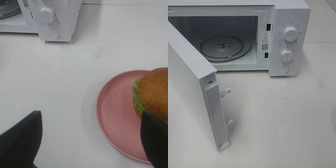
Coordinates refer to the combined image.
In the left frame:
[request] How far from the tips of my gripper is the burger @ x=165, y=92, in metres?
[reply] 0.229 metres
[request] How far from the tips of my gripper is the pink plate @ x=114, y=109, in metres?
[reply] 0.273 metres
